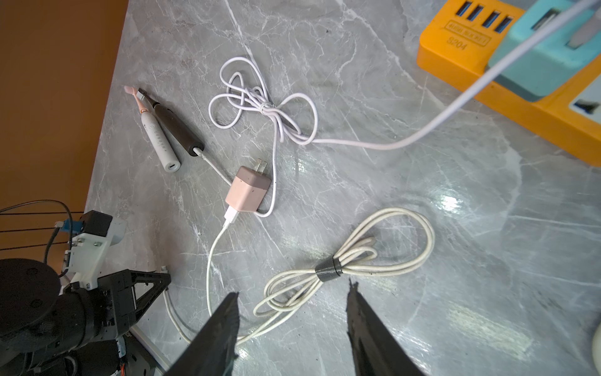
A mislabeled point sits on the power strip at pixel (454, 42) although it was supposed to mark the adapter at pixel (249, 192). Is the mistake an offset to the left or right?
right
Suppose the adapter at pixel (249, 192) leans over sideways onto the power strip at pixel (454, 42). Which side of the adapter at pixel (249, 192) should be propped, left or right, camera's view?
right
